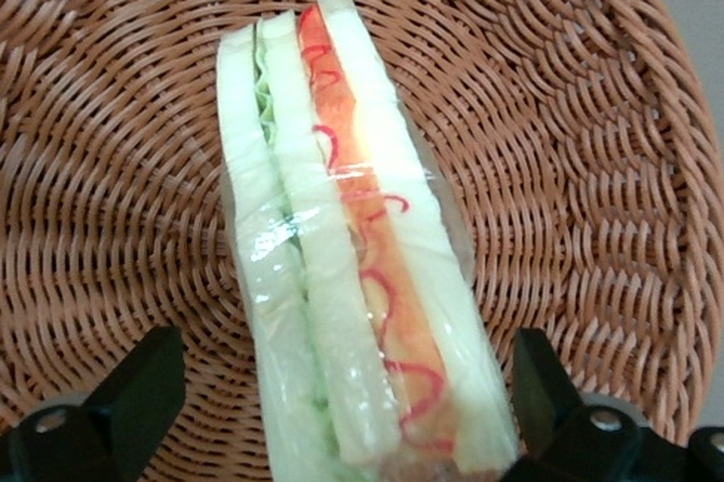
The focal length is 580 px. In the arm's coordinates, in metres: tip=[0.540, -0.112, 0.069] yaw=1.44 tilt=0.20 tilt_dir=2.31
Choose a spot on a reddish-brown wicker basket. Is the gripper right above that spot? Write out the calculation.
Reddish-brown wicker basket: at (51, 134)
Going straight down, the gripper lands at: (353, 340)
Offset right in the picture: about -0.103 m
Offset up in the picture: about 0.061 m
Picture right, in the arm's axes = (cos(yaw), sin(yaw)) = (cos(1.44), sin(1.44)) = (0.130, 0.991)
Picture up, in the arm's axes = (-sin(yaw), cos(yaw)) = (-0.991, 0.130)
Move = offset right * picture right + offset up * picture up = -0.103 * (0.130, 0.991) + 0.061 * (-0.991, 0.130) = (-0.074, -0.094) m
New position = tip + move = (0.540, -0.112) + (-0.074, -0.094) = (0.466, -0.206) m
Length of the move = sqrt((-0.074)^2 + (-0.094)^2) = 0.120 m
Lined up (within 0.02 m)? 0.120 >= 0.02, so no
